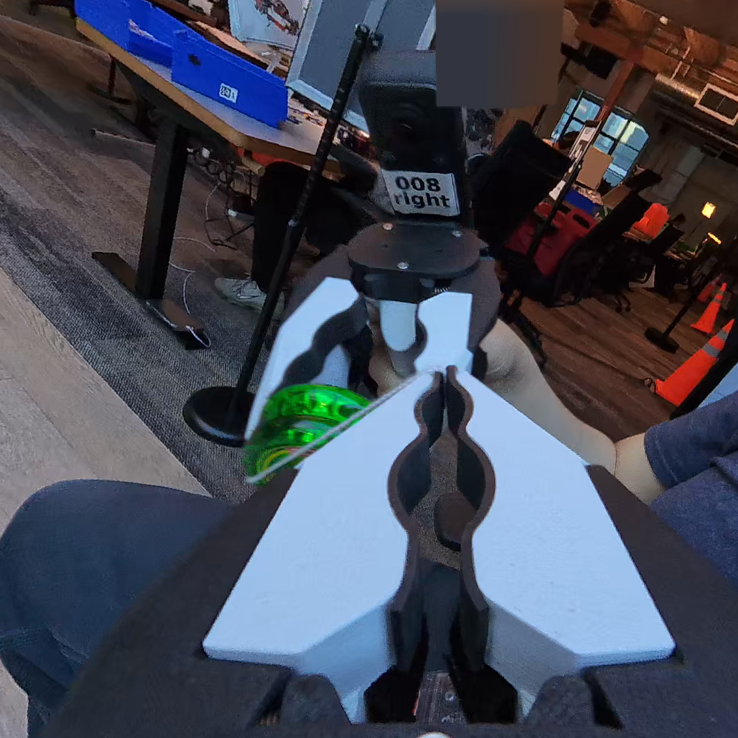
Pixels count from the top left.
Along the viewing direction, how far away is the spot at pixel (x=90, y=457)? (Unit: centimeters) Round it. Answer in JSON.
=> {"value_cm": 120}
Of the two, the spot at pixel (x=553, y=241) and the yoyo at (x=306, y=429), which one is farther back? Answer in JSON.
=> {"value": "spot at pixel (x=553, y=241)"}
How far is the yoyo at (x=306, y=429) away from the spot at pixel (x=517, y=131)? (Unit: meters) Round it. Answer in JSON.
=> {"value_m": 1.30}
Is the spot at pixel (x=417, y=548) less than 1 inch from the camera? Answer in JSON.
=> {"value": false}
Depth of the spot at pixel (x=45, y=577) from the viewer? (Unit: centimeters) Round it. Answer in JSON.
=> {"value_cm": 45}
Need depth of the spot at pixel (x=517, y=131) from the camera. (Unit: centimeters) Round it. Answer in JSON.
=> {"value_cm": 126}
